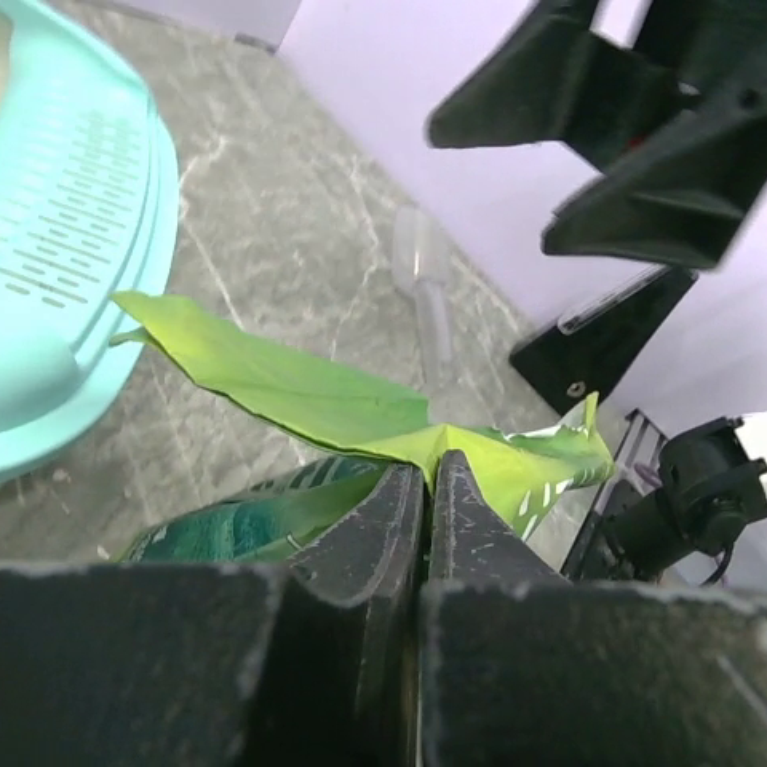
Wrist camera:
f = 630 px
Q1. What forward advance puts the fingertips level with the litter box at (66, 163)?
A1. 7.3 inches

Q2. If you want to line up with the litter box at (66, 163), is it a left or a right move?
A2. Left

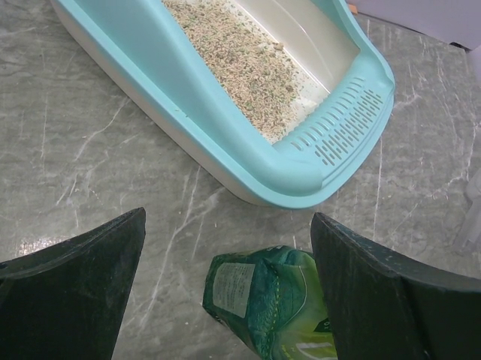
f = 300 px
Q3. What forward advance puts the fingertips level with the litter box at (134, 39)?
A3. 8.1 inches

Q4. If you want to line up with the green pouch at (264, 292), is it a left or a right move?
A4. Right

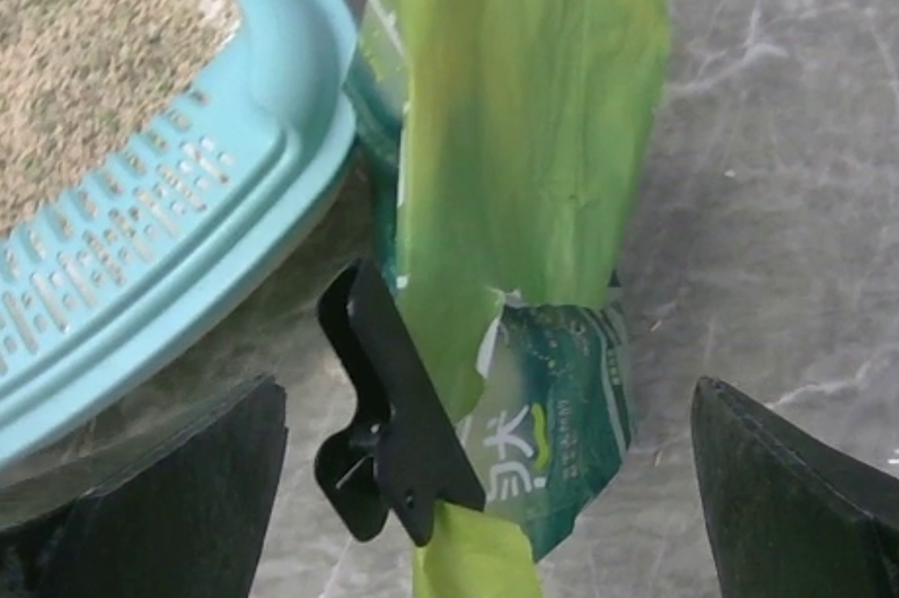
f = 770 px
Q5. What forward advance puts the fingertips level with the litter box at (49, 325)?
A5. 4.2 inches

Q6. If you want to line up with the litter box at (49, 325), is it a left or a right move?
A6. Left

